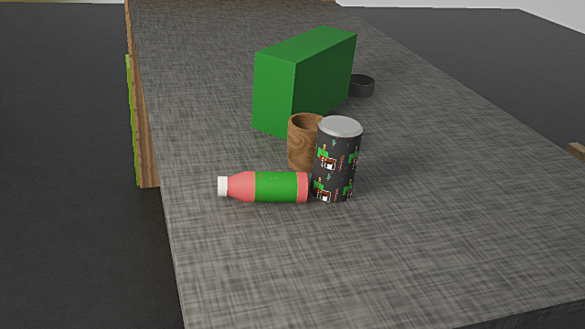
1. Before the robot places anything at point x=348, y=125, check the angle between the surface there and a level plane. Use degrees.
0 deg
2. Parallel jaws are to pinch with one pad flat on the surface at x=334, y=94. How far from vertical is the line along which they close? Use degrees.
90 deg
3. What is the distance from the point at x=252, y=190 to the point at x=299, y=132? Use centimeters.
13 centimeters
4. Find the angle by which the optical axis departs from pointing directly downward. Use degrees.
59 deg
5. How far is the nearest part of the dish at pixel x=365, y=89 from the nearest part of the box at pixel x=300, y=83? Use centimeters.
2 centimeters
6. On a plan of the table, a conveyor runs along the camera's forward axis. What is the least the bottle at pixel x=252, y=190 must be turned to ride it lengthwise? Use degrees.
80 deg
